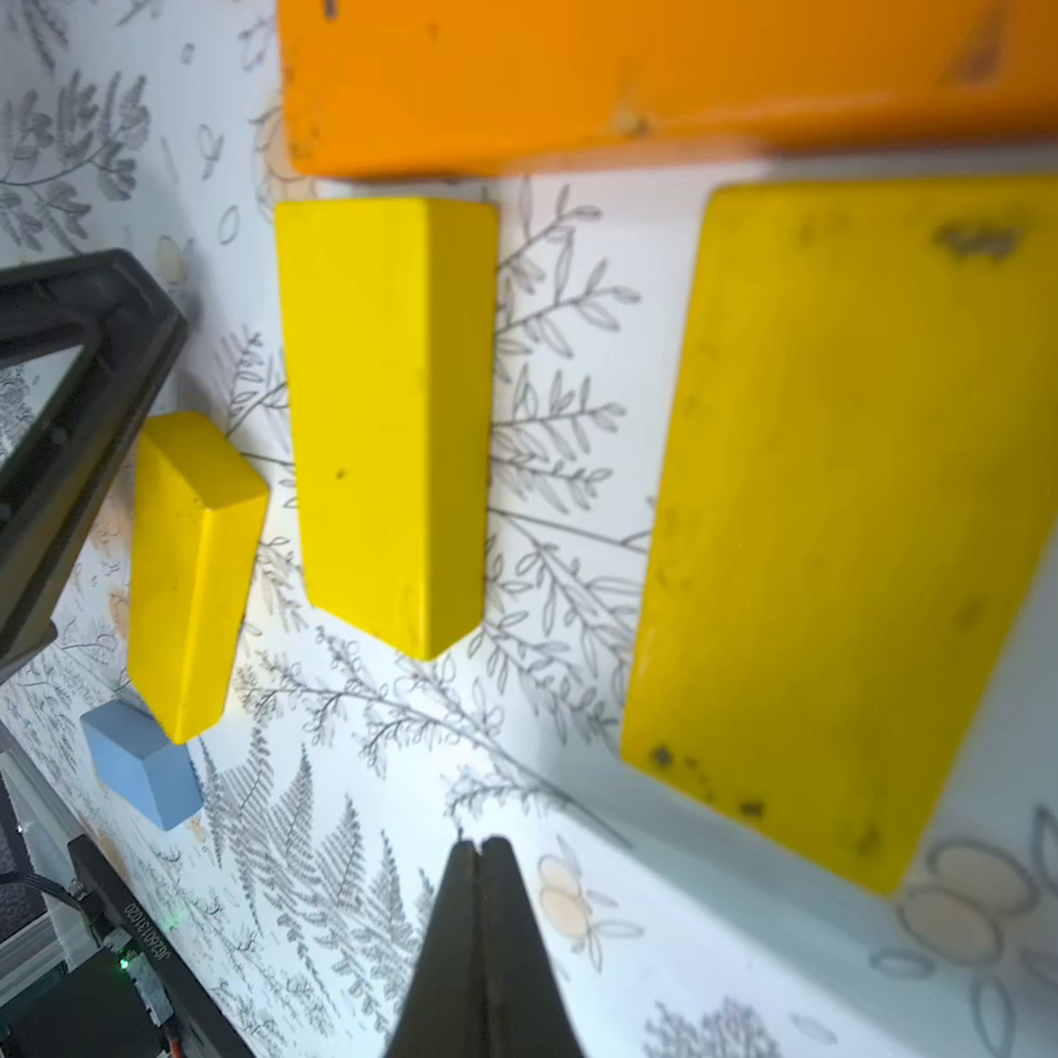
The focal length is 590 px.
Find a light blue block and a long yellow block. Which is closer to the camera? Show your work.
Light blue block: pixel (143, 765), depth: about 19.5 cm
Long yellow block: pixel (384, 266), depth: about 7.0 cm
Compare the depths: 7.0 < 19.5
Answer: long yellow block
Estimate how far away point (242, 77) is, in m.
0.096
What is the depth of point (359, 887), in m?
0.154
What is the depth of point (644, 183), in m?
0.064
